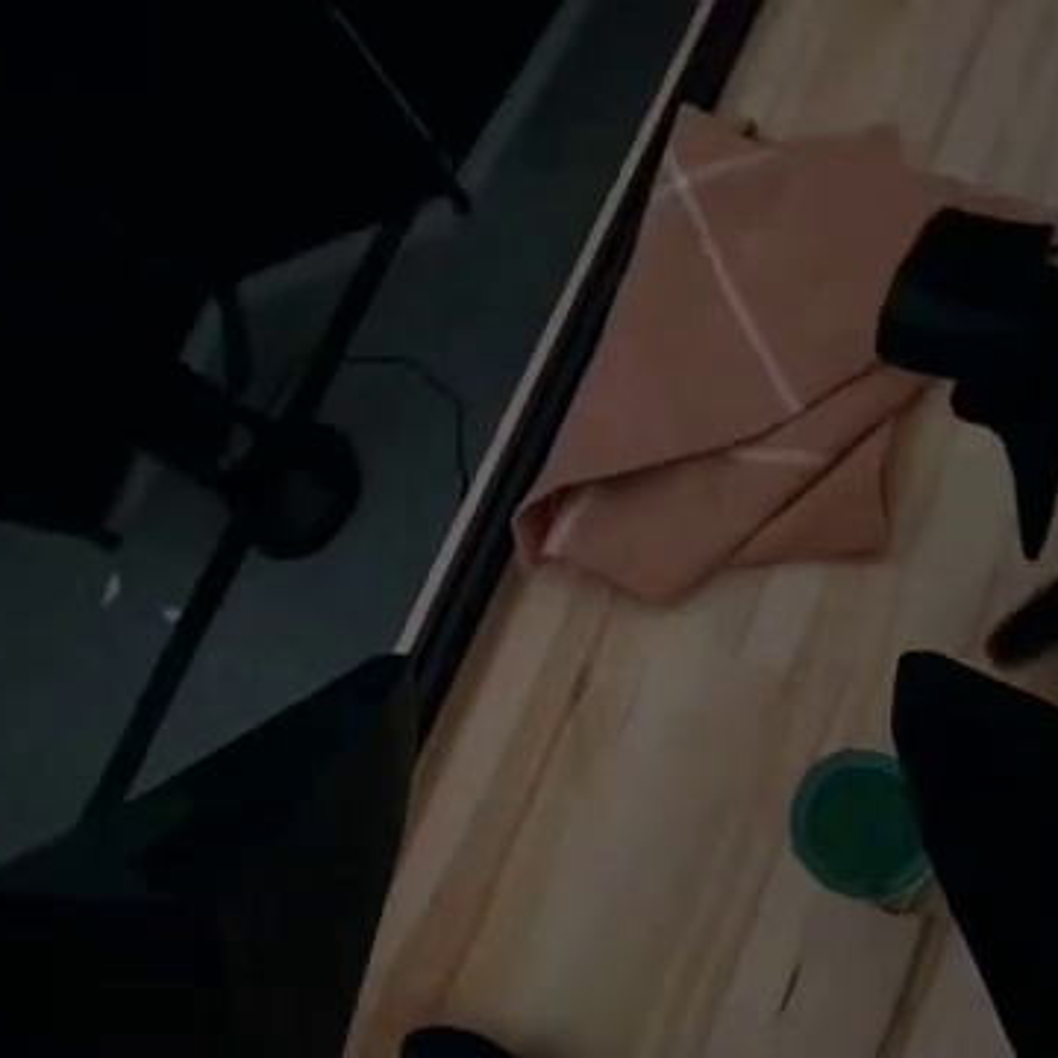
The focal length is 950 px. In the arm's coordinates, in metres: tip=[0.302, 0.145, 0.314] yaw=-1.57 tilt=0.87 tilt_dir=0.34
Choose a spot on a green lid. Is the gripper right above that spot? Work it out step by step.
Green lid: at (862, 833)
Spot straight below the gripper: (873, 889)
Error right in the picture ≈ -0.001 m
Error up in the picture ≈ 0.016 m
Picture right, in the arm's axes = (cos(yaw), sin(yaw)) = (cos(-1.57), sin(-1.57)) = (0.001, -1.000)
Picture up, in the arm's axes = (-sin(yaw), cos(yaw)) = (1.000, 0.001)
Move = error right * picture right + error up * picture up = -0.001 * (0.001, -1.000) + 0.016 * (1.000, 0.001) = (0.016, 0.001) m
Goal = tip + move = (0.302, 0.145) + (0.016, 0.001) = (0.318, 0.146) m
Length of the move = sqrt(0.016^2 + 0.001^2) = 0.016 m
Lined up (within 0.02 m)? 0.016 < 0.02, so yes
